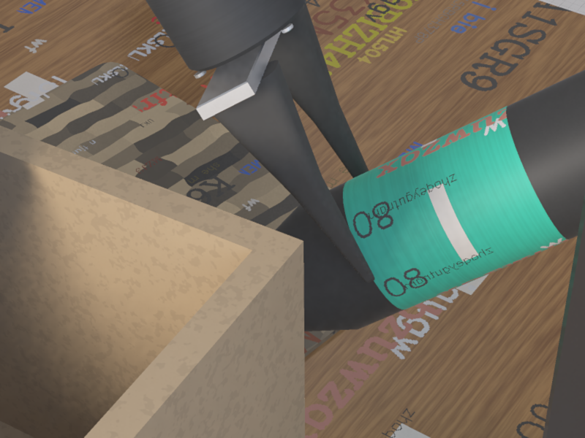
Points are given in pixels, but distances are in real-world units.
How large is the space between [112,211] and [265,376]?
0.079m

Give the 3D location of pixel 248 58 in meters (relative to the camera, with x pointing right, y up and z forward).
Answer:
(-0.017, 0.061, 0.500)

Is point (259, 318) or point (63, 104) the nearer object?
point (259, 318)

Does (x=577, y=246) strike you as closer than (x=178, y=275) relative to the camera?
Yes

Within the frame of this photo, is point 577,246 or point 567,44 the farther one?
point 567,44

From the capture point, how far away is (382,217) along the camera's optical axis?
536 mm

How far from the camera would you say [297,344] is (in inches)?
18.30

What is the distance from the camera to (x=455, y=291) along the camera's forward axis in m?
0.667

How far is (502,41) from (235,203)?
0.228 metres

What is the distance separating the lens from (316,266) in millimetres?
545

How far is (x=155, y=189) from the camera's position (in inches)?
18.10

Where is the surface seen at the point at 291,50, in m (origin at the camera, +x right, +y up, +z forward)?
(0.000, 0.072, 0.564)

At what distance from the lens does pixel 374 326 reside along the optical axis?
0.649m

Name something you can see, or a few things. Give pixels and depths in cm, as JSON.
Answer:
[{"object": "bottle", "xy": [450, 210], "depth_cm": 52.5}]

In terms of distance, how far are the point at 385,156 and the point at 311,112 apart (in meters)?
0.180

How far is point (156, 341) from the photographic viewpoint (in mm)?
496

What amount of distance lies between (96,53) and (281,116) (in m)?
0.363

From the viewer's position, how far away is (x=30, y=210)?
489 millimetres
